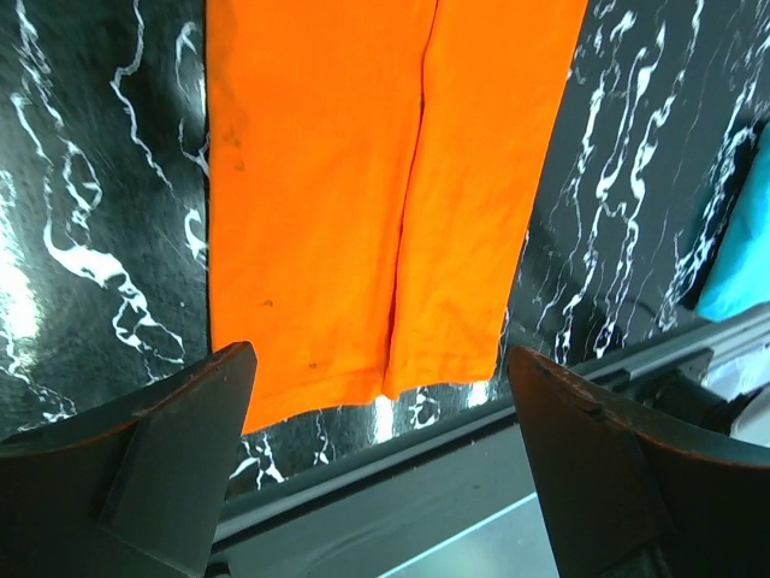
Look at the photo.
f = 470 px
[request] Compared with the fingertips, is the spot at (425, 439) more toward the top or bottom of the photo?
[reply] bottom
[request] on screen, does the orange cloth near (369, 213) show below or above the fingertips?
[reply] above
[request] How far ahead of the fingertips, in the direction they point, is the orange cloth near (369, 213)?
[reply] 120 mm
